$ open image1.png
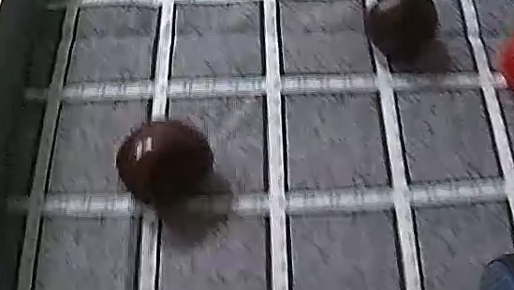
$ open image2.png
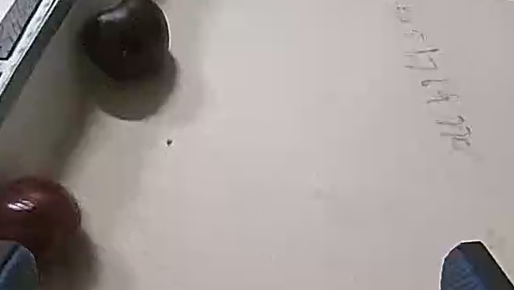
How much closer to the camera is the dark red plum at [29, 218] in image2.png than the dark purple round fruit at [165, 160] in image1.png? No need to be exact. 3 centimetres
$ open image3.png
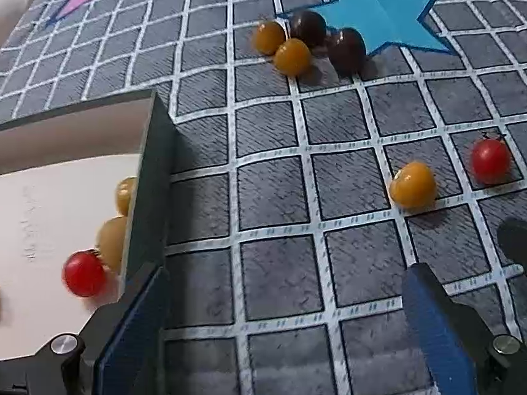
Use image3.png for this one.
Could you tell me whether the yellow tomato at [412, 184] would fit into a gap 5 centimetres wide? Yep
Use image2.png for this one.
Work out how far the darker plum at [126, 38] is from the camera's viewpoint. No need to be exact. 18 centimetres
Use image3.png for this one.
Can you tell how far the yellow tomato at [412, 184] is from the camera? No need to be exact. 16 centimetres
